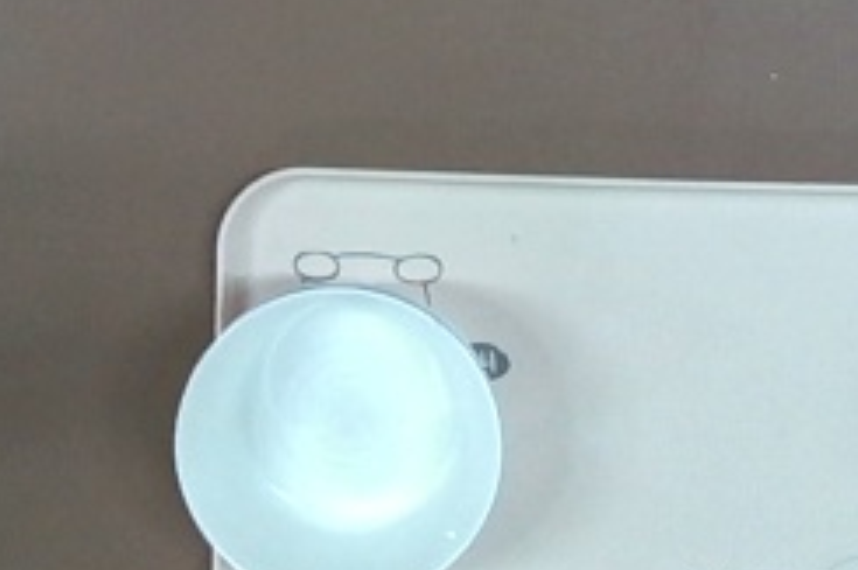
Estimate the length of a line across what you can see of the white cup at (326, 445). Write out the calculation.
Physical span ≈ 11.9 cm
Edge pixels: (176, 445), (499, 445)
Apparent span = 499 − 176 = 323 px
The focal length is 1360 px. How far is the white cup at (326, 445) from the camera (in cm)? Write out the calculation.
Depth = focal length × physical span ÷ apparent span = 1360 × 11.9 ÷ 323 = 50.1 cm
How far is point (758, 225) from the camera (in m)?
0.543
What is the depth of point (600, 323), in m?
0.547
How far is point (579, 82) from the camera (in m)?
0.541
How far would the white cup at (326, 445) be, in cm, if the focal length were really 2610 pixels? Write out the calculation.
Depth = focal length × physical span ÷ apparent span = 2610 × 11.9 ÷ 323 = 96.2 cm
